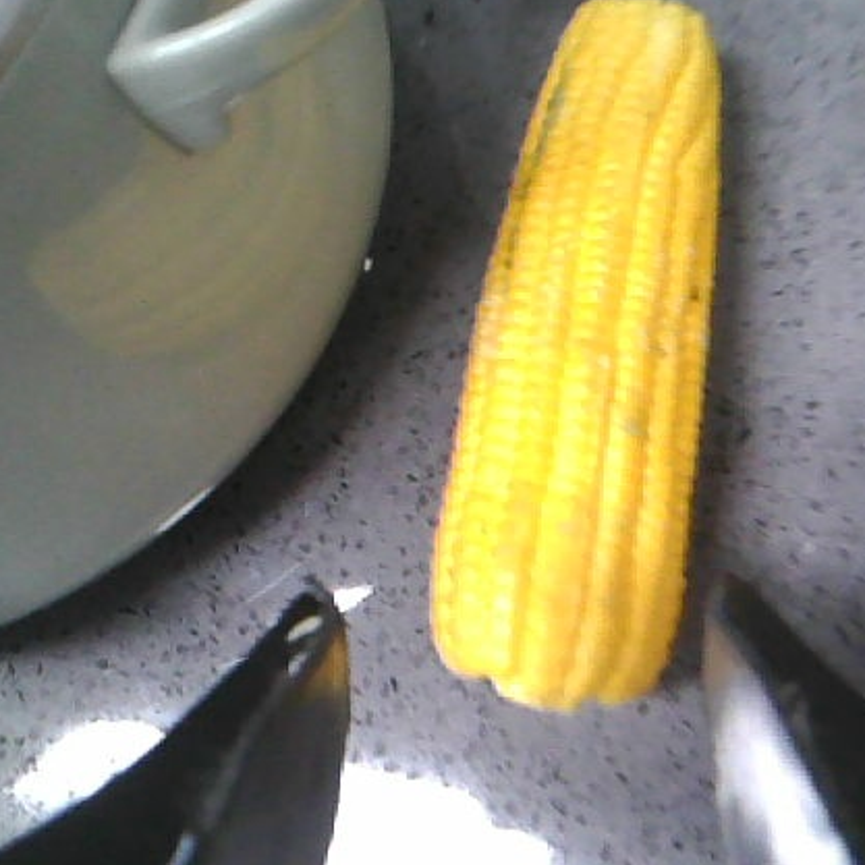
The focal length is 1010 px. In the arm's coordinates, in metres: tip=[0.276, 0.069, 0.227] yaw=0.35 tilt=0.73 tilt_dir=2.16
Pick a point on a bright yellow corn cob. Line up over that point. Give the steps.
Bright yellow corn cob: pixel (559, 573)
Spot straight below the gripper: (614, 686)
Gap right in the picture ≈ -0.007 m
Gap up in the picture ≈ 0.019 m
Picture right, in the arm's axes = (cos(yaw), sin(yaw)) = (cos(0.35), sin(0.35)) = (0.939, 0.343)
Picture up, in the arm's axes = (-sin(yaw), cos(yaw)) = (-0.343, 0.939)
Move = gap right * picture right + gap up * picture up = -0.007 * (0.939, 0.343) + 0.019 * (-0.343, 0.939) = (-0.013, 0.015) m
Goal = tip + move = (0.276, 0.069) + (-0.013, 0.015) = (0.263, 0.084) m
Distance to move = sqrt((-0.013)^2 + 0.015^2) = 0.01985 m
Lined up before moving (within 0.02 m)? 0.01985 < 0.02, so yes
